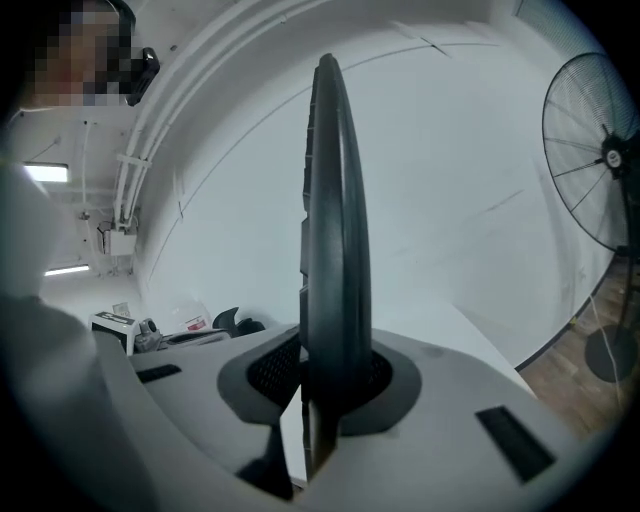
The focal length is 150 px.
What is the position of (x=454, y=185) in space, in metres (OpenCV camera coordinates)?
(0.490, -0.249, 0.419)

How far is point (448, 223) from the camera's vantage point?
0.442 m

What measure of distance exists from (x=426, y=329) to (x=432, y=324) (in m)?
0.031

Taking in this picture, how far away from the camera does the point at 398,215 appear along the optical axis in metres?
0.512

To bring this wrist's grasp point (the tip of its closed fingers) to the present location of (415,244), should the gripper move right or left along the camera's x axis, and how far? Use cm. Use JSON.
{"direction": "right", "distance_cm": 35.0}

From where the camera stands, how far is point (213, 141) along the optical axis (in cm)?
68.9

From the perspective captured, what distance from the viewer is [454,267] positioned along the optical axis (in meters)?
0.443

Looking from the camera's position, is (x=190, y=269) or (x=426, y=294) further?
(x=190, y=269)

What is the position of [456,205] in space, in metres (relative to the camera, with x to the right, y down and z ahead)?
(0.490, -0.173, 0.424)

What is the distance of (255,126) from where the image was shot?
0.648m

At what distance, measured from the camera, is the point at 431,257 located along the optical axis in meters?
0.476

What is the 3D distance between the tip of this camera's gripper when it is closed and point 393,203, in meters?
0.548

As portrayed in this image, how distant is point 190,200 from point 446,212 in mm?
1417

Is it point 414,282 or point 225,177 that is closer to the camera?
point 414,282

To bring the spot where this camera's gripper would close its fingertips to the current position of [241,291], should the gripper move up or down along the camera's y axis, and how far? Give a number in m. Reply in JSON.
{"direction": "down", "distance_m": 0.158}

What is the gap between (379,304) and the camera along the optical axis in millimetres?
562

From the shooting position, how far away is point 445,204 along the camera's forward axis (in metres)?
0.441

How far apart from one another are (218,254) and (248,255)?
0.807 feet

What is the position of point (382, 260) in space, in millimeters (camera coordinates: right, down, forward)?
(233, 28, 547)

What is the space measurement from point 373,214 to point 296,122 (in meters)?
0.585

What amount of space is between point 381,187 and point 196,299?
54.21 inches

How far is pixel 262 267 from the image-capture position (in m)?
0.700

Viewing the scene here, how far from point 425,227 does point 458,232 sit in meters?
0.128

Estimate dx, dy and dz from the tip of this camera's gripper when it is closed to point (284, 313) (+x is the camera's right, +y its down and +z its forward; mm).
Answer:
(-168, 237, 579)
